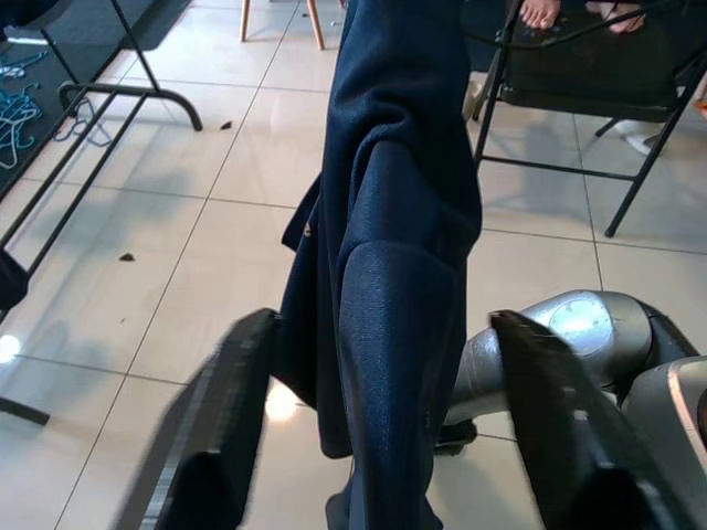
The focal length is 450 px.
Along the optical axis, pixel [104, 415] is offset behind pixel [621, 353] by 63.5 cm.
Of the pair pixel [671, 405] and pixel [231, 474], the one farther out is pixel [671, 405].
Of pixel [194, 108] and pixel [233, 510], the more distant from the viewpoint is pixel [194, 108].
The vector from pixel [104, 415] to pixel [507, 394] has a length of 109.9 cm.
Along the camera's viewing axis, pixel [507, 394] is 9.5 cm out.
